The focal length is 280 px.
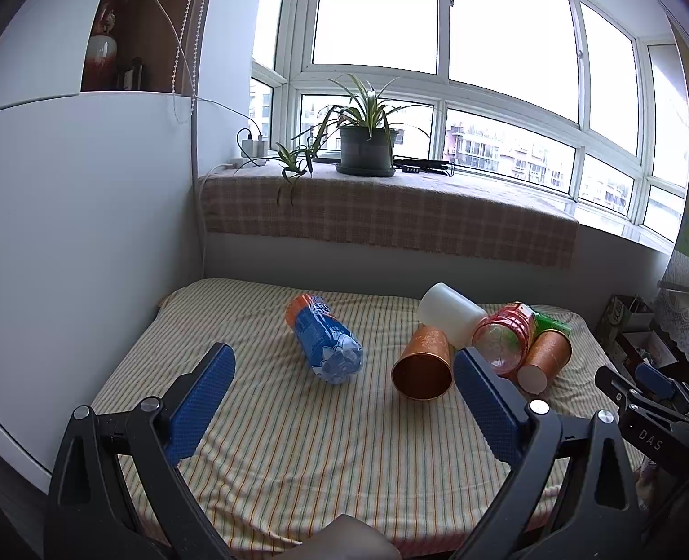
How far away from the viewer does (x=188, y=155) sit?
495mm

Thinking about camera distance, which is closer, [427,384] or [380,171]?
[427,384]

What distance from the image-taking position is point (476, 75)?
0.946m

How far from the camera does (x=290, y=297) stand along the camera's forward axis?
487 millimetres

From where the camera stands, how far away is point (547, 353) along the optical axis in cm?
29.2

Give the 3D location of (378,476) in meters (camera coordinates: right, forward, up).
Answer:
(0.033, 0.217, -0.190)

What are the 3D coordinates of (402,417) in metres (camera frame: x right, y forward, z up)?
(0.066, 0.283, -0.157)

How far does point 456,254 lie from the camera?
0.563 meters

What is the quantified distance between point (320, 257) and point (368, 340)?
253mm

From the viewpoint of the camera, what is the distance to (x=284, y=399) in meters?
0.296

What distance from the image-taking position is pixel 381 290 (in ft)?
2.013

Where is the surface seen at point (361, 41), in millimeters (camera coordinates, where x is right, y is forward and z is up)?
(80, 911, 1081)

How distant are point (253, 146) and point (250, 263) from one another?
1.109 ft

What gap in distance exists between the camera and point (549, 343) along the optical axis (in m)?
0.305

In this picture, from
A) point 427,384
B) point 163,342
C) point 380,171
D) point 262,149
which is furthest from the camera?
point 262,149

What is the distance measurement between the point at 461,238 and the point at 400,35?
1.080 meters

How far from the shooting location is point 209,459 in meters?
0.208

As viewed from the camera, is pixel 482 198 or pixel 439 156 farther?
pixel 439 156

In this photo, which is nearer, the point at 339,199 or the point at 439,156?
the point at 339,199

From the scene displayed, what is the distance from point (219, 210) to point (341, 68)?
36.76 inches

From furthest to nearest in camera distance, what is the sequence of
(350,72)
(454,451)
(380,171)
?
1. (350,72)
2. (380,171)
3. (454,451)

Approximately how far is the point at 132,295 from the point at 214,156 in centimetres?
38.8

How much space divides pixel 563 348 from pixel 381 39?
4.400ft
